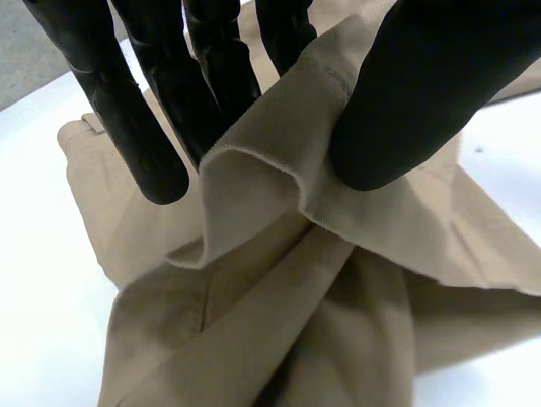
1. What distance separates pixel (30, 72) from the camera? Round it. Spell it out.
sixty-four centimetres
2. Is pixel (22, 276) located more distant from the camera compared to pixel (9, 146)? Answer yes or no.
no
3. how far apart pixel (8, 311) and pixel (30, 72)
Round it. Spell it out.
fifty-three centimetres
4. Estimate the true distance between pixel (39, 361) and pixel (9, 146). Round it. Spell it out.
thirty-nine centimetres
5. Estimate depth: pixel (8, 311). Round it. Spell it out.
twenty-six centimetres
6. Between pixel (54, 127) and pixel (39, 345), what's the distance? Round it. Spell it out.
thirty-eight centimetres
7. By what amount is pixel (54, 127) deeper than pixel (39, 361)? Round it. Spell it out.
thirty centimetres
